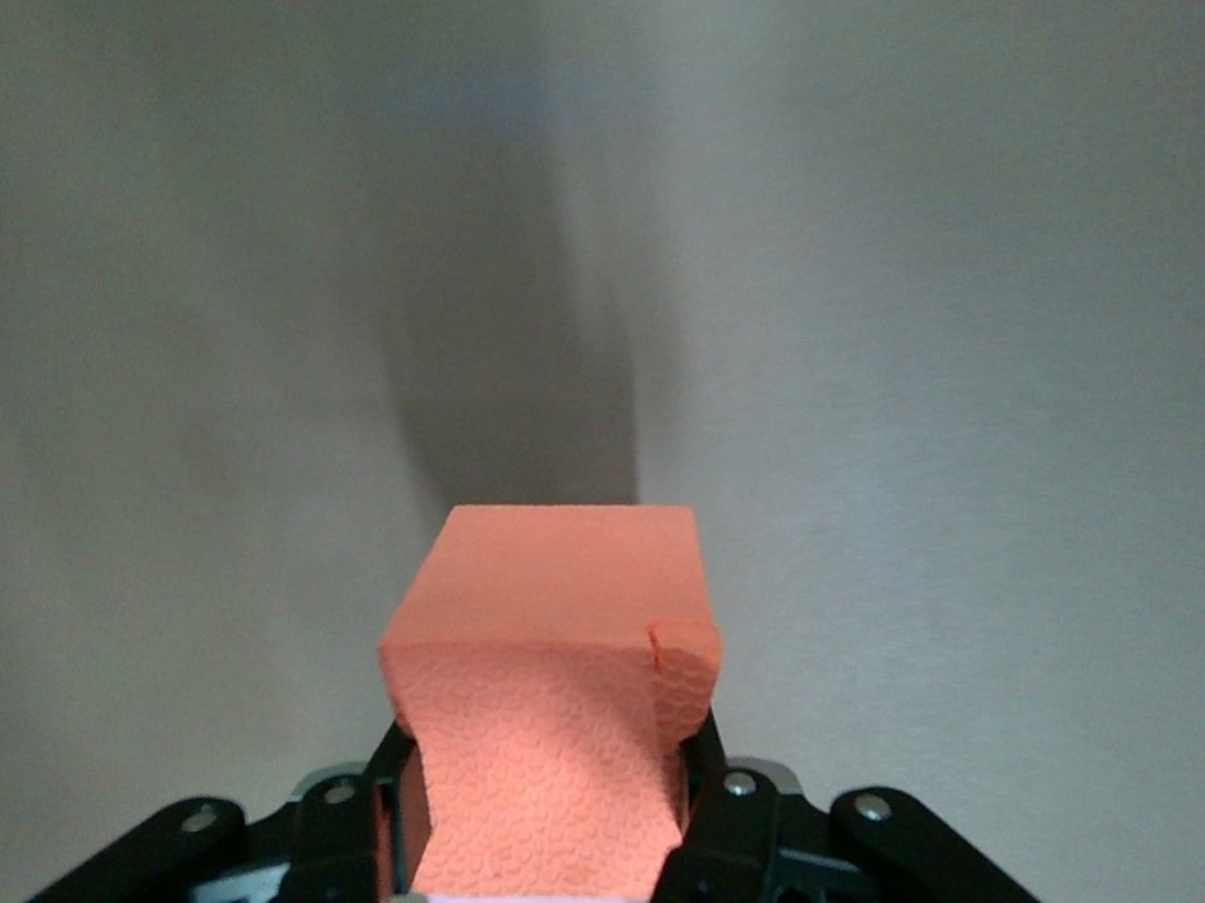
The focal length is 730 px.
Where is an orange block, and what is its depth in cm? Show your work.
Pixel: (550, 644)
Edge pixels: (392, 702), (708, 702)
Size in the image = 708 − 392 = 316 px
Actual size ≈ 5.4 cm
Depth = focal length × actual size / size in the image = 730 × 5.4 / 316 = 12.5 cm
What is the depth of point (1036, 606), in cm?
23.1
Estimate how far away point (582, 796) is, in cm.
12.6
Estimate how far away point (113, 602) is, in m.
0.268
